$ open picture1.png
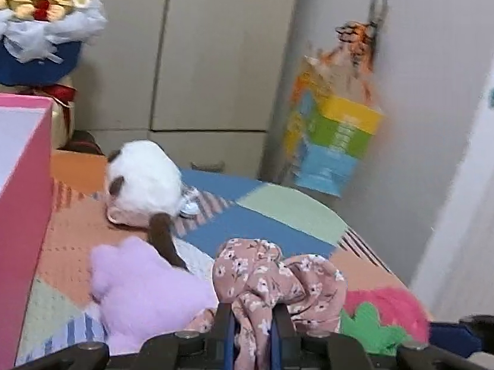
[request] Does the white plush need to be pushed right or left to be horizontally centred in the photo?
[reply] Right
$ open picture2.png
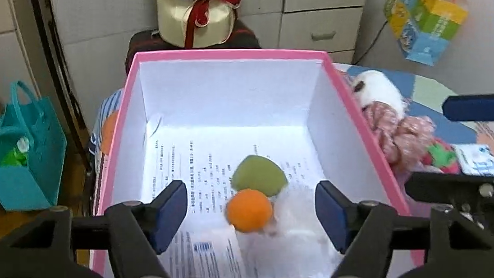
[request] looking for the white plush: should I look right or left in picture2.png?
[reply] Right
